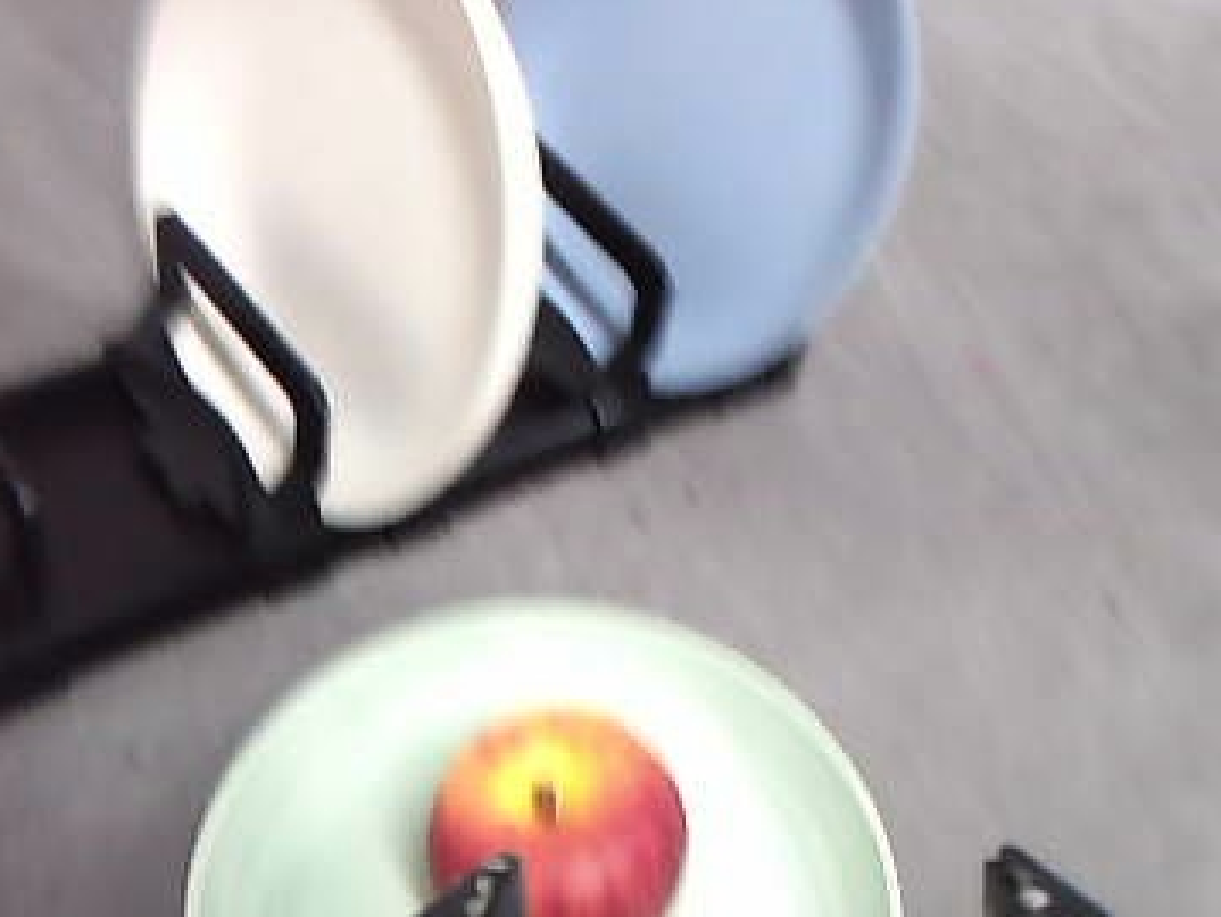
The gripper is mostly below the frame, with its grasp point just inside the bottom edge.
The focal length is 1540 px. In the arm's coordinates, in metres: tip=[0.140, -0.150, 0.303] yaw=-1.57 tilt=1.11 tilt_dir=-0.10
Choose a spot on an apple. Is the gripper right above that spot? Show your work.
Apple: at (564, 792)
Going straight down, the gripper lands: below the picture
Offset right in the picture ~ -0.007 m
Offset up in the picture ~ 0.170 m
Picture right, in the arm's axes = (cos(yaw), sin(yaw)) = (cos(-1.57), sin(-1.57)) = (0.001, -1.000)
Picture up, in the arm's axes = (-sin(yaw), cos(yaw)) = (1.000, 0.001)
Move = offset right * picture right + offset up * picture up = -0.007 * (0.001, -1.000) + 0.170 * (1.000, 0.001) = (0.170, 0.007) m
Target = tip + move = (0.140, -0.150) + (0.170, 0.007) = (0.310, -0.143) m
Distance to move = sqrt(0.170**2 + 0.007**2) = 0.170 m
Lined up (within 0.02 m)? 0.170 >= 0.02, so no
